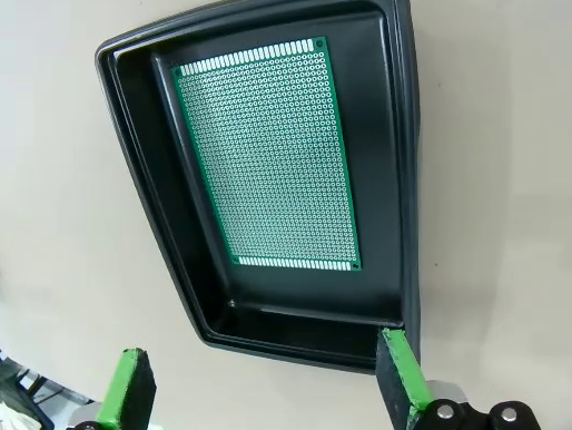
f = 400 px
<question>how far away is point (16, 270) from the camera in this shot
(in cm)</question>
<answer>37.6 centimetres.</answer>
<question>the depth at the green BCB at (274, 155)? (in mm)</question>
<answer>193 millimetres.</answer>
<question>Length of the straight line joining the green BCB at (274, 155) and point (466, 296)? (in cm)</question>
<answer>12.3 centimetres.</answer>
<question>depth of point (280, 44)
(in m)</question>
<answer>0.164 metres.</answer>
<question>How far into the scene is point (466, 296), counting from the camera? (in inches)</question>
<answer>7.6 inches.</answer>
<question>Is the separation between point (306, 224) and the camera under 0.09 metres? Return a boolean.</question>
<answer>False</answer>
